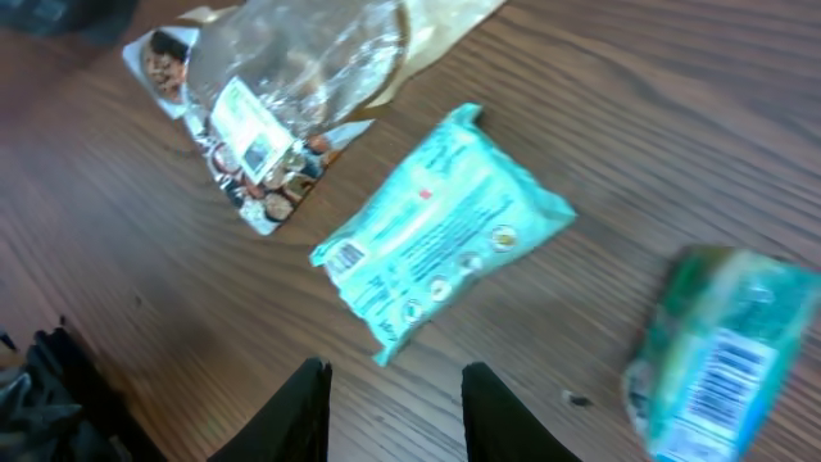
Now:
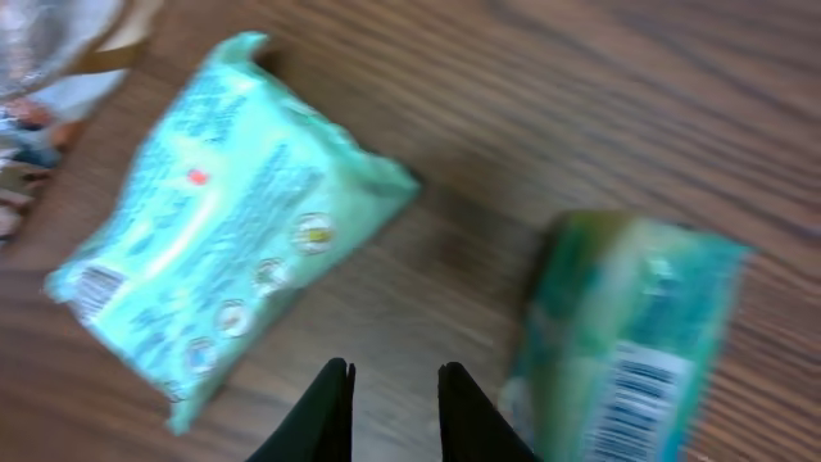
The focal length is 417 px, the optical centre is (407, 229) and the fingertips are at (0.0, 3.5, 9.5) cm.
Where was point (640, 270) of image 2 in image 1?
[739, 283]
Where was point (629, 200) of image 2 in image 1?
[744, 241]
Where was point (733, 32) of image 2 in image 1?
out of view
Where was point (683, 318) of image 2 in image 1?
[771, 319]
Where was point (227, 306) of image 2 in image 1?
[436, 279]
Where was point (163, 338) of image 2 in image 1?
[388, 296]
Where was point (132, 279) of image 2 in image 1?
[371, 255]
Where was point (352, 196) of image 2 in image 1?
[531, 217]
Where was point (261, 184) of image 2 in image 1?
[470, 202]
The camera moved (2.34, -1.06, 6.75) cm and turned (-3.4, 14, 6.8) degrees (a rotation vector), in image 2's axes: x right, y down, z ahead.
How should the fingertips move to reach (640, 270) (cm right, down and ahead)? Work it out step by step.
Same point in image 1: (739, 283)
Lens distortion: small
Without the rotation = (739, 283) rotated by (3.4, -14, -6.8) degrees = (599, 224)
Shift in y = 224 − 270 = -46 px
Pixels from centre = 224 − 229 = -5 px
Depth = (focal length × move down − pixels from centre × move ahead) / shift = (417 × (-1.06) − (-5) × 6.75) / (-46) = (-442.02 − (-33.75)) / (-46) = -408.27 / (-46) = 8.9 cm
Right of the camera = (x − centre x) × depth / focal length = (640 − 407) × 8.9 / 417 = 5.0 cm
Down from the camera = (y − centre y) × depth / focal length = (270 − 229) × 8.9 / 417 = 0.9 cm
From the fingertips = (right, down, depth) − fingertips = (5.0, 0.9, 8.9) − (0.0, 3.5, 9.5) = (5.0, -2.6, -0.6) cm
Between the fingers? no
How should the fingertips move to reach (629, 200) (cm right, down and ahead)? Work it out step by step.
Same point in image 1: (744, 241)
Lens distortion: small, but the point shifts too little to triangulate reliably
Depth by eye ≈ 13.3 cm
Right of the camera = (x − centre x) × depth / focal length = (629 − 407) × 13.3 / 417 = 7.1 cm
Down from the camera = (y − centre y) × depth / focal length = (200 − 229) × 13.3 / 417 = -0.9 cm
From the fingertips = (right, down, depth) − fingertips = (7.1, -0.9, 13.3) − (0.0, 3.5, 9.5) = (7.1, -4.4, 3.8) cm
Between the fingers? no
